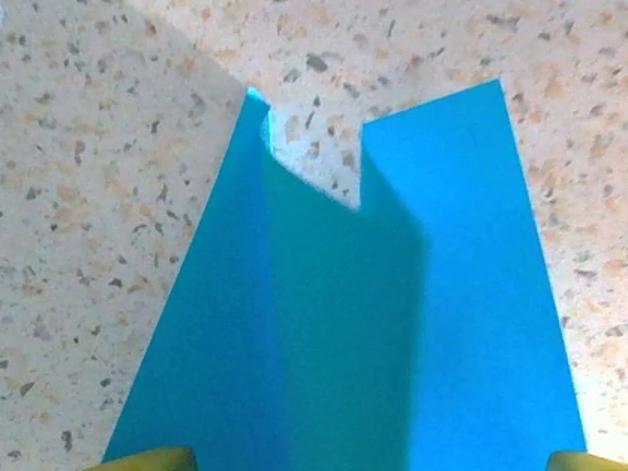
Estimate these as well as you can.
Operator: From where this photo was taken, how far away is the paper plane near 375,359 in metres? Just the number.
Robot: 0.121
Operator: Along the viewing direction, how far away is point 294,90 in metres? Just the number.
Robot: 0.127
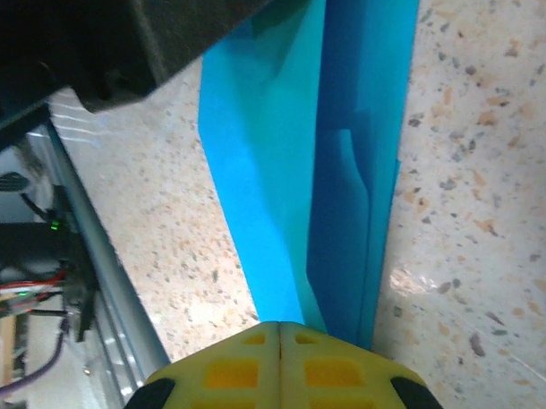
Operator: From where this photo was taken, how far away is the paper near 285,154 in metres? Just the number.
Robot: 0.103
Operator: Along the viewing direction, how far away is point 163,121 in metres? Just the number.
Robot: 0.185
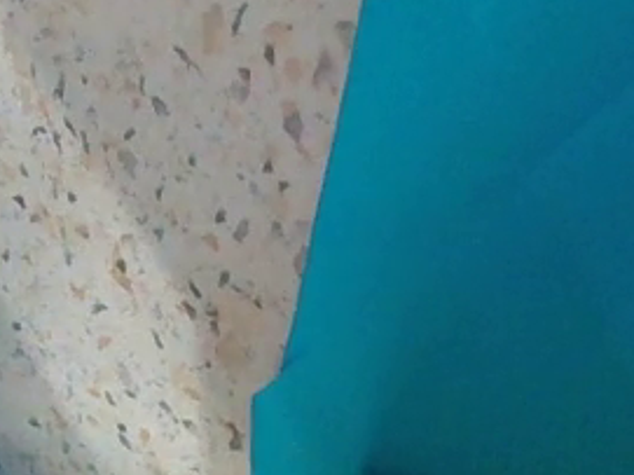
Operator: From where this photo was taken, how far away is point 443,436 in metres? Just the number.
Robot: 0.083
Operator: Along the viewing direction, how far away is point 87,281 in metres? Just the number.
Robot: 0.123
